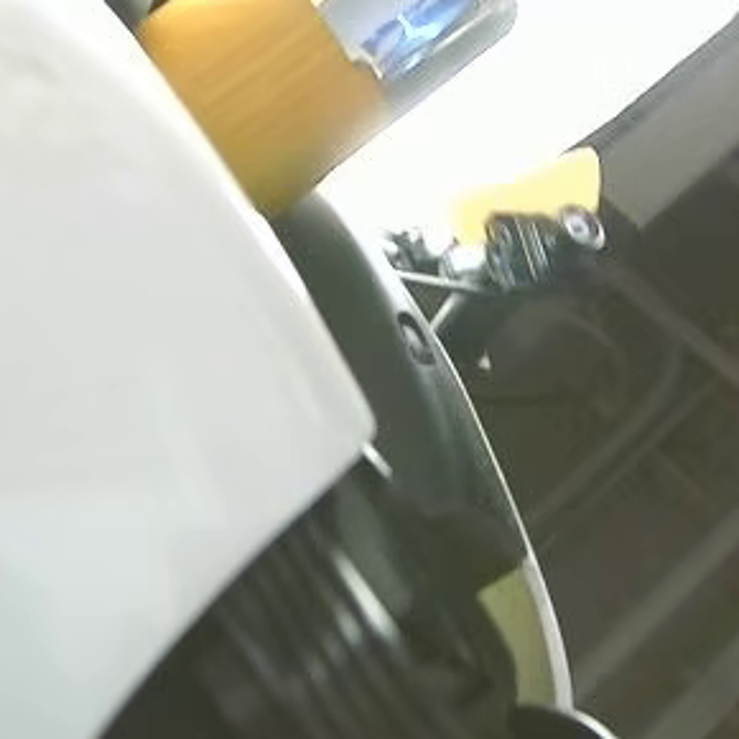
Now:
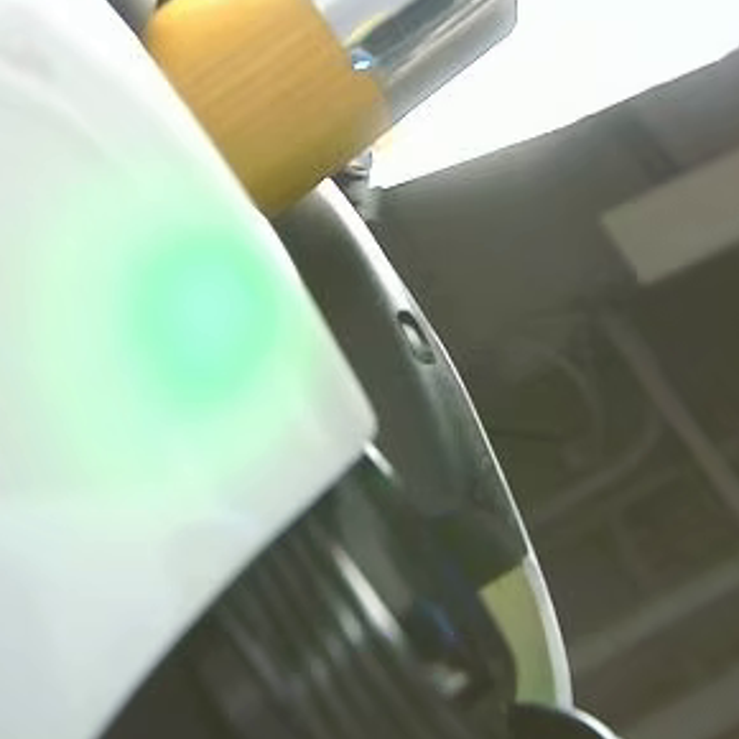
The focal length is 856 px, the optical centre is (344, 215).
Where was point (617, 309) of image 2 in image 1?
[612, 252]
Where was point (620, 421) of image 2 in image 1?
[642, 357]
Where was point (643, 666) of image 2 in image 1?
[726, 582]
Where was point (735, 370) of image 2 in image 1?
[736, 281]
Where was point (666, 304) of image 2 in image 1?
[655, 235]
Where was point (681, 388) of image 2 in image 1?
[691, 311]
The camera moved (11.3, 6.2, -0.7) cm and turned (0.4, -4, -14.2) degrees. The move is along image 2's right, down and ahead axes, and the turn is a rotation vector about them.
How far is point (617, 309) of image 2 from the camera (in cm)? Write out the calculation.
In image 1: (612, 252)
Lens distortion: small
Without the rotation = (612, 252) rotated by (-0.4, 4, 14.2) degrees = (660, 333)
Disparity in x = 660 - 617 = 43 px
Pixels from centre = 660 - 344 = 316 px
Depth = (focal length * move right - pixels from centre * move ahead) / disparity = (856 * 11.3 - 316 * (-0.7)) / 43 = (9672.8 - (-221.2)) / 43 = 9894 / 43 = 230.1 cm
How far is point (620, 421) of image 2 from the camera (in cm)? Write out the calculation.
In image 1: (642, 357)
Lens distortion: small
Without the rotation = (642, 357) rotated by (-0.4, 4, 14.2) degrees = (664, 445)
Disparity in x = 664 - 620 = 44 px
Pixels from centre = 664 - 344 = 320 px
Depth = (focal length * move right - pixels from centre * move ahead) / disparity = (856 * 11.3 - 320 * (-0.7)) / 44 = (9672.8 - (-224)) / 44 = 9896.8 / 44 = 224.9 cm
